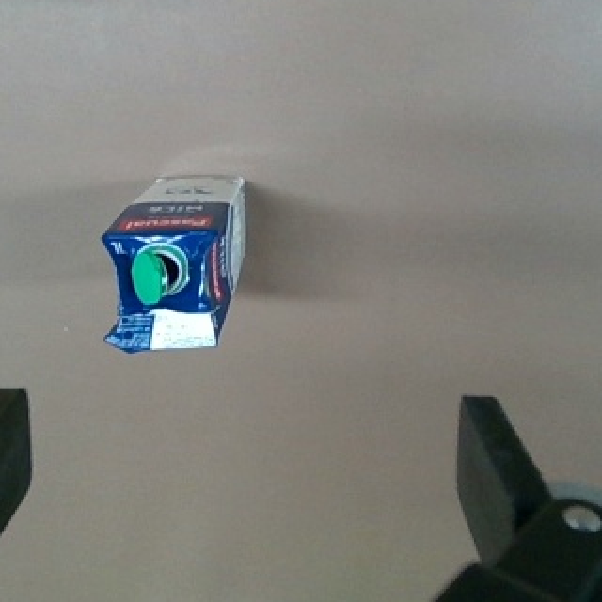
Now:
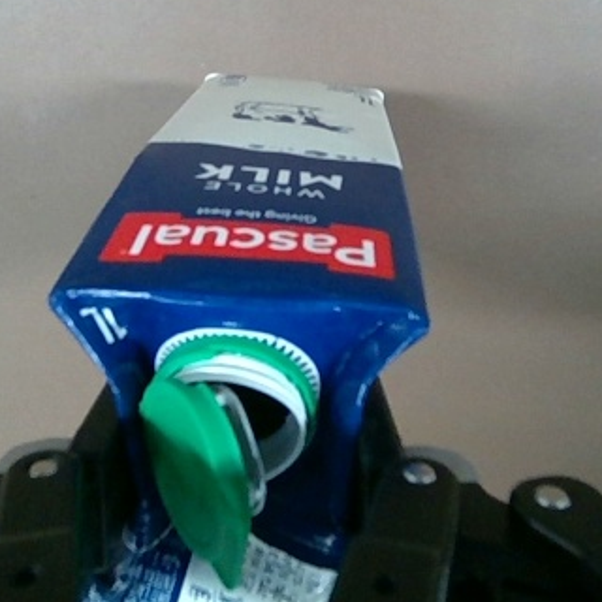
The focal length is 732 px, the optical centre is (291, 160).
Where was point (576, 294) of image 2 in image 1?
out of view
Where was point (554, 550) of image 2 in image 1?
on the gripper
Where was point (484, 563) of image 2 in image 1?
on the gripper
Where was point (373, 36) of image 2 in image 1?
[473, 72]
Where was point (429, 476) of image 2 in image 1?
on the gripper
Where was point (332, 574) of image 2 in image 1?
moved
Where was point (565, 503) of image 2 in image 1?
on the gripper
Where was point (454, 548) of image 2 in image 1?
on the gripper
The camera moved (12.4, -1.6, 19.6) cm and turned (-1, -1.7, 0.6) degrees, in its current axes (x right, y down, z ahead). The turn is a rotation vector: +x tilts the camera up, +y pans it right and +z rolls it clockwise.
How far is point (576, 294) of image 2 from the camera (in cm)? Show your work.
Match in image 1: out of view, so can't triangulate
Estimated depth ≈ 43.4 cm
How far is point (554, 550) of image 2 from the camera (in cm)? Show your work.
Match in image 1: it moves with the camera, so can't triangulate
Estimated depth ≈ 9.9 cm
